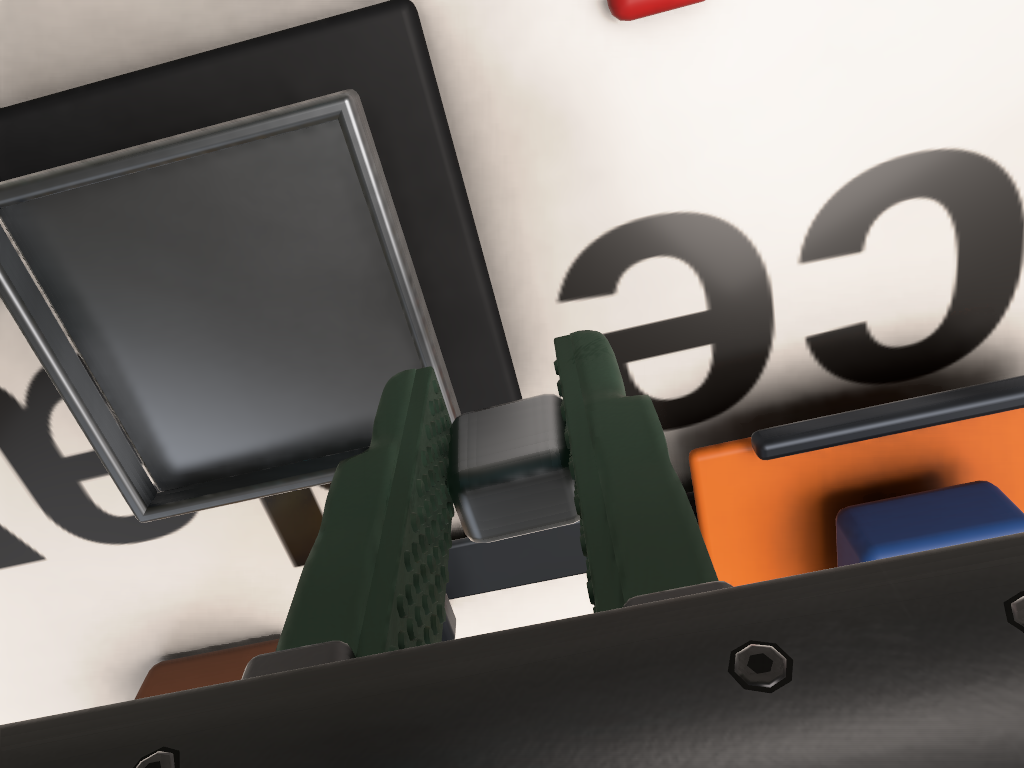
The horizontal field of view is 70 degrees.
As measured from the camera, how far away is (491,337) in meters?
0.235

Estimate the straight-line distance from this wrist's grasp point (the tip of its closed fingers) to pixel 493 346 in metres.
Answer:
0.085

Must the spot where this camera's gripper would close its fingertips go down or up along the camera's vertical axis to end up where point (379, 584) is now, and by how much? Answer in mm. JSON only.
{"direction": "down", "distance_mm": 24}

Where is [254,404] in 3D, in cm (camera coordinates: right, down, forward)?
(-7.4, 0.6, 21.1)

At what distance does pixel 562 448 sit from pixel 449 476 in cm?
2.2

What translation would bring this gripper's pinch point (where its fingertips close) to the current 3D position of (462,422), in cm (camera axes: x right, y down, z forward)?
(-0.8, 0.6, -0.5)

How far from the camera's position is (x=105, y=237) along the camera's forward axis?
0.613 feet

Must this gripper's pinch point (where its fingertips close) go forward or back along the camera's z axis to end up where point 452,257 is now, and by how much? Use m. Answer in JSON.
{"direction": "forward", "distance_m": 0.069}

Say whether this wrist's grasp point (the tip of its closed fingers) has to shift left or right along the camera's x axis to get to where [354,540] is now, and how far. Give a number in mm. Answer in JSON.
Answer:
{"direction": "left", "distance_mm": 20}

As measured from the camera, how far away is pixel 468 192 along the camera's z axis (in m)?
0.229

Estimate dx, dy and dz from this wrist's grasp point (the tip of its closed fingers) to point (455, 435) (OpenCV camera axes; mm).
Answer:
(-10, 8, -7)

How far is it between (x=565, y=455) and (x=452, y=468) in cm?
2.1

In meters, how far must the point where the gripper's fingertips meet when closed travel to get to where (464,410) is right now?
0.096

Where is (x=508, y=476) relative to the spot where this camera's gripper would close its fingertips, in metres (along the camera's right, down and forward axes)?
(0.001, 0.015, -0.020)

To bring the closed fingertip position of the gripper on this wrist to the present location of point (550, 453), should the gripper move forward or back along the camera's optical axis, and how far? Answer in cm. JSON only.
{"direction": "back", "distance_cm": 2.0}

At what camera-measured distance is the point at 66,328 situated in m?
0.199

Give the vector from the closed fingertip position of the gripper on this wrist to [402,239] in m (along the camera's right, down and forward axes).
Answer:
(-0.025, -0.037, 0.029)

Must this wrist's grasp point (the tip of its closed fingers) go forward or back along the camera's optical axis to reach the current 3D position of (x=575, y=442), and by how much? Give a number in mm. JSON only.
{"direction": "back", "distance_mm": 40}

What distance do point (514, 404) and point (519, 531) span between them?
0.084ft

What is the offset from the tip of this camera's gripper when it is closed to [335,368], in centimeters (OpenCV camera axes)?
(-4.8, -0.6, 5.3)
